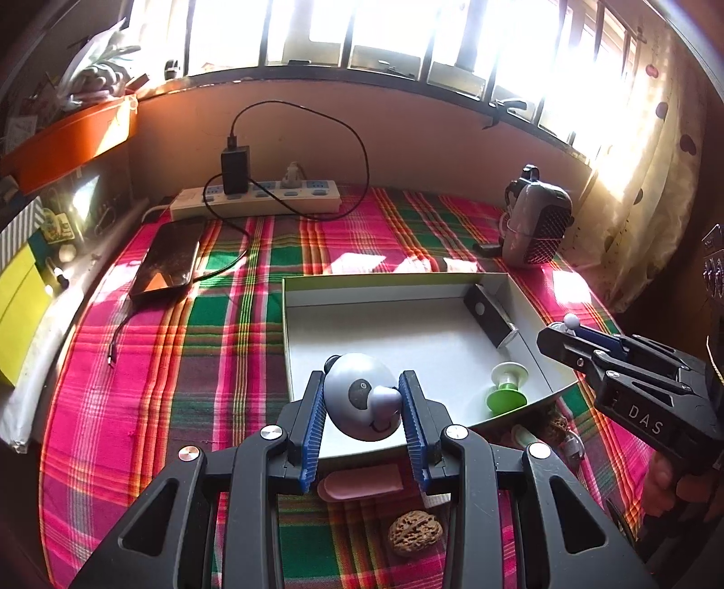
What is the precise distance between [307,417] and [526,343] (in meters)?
0.261

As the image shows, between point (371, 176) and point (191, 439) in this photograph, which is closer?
point (191, 439)

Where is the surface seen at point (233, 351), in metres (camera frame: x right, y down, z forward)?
(-0.104, 0.035, 0.208)

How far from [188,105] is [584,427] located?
700mm

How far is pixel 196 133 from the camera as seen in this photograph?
1.141 feet

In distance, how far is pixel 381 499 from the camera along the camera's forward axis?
0.148 meters

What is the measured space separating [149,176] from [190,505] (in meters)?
0.562

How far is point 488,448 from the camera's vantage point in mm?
66

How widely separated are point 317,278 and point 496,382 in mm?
175

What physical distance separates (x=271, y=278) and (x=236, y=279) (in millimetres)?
38

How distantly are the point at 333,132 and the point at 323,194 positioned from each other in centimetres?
14.4

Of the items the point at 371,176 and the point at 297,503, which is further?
the point at 371,176

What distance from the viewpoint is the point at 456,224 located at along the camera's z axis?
440mm

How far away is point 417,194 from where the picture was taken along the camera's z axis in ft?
1.644

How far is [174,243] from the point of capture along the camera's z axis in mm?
277

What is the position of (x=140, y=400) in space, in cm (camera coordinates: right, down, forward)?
(-17.2, 7.2, 15.7)

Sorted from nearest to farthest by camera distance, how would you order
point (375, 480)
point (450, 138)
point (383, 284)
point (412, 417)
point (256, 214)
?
1. point (412, 417)
2. point (375, 480)
3. point (383, 284)
4. point (256, 214)
5. point (450, 138)

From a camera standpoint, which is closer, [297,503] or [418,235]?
[297,503]

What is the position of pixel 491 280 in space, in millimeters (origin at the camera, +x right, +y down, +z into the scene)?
(143, -31, 284)

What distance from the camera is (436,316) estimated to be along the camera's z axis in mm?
267

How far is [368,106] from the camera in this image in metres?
0.384

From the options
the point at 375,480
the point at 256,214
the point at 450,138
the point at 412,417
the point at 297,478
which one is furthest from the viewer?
the point at 450,138

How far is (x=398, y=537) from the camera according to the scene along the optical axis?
4.56 inches
